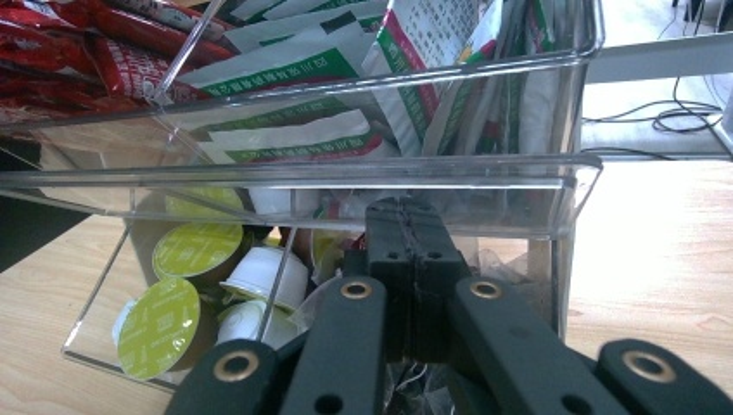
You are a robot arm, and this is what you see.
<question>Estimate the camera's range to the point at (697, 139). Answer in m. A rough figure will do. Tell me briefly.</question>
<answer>The range from the camera to the point at (697, 139) is 1.54m.</answer>
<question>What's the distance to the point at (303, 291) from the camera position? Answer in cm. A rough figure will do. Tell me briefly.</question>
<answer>Seen from the camera, the point at (303, 291) lies at a depth of 22cm.</answer>
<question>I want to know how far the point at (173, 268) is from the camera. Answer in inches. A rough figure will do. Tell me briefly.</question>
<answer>The point at (173, 268) sits 9in from the camera.</answer>
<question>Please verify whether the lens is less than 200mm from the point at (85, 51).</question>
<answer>yes</answer>
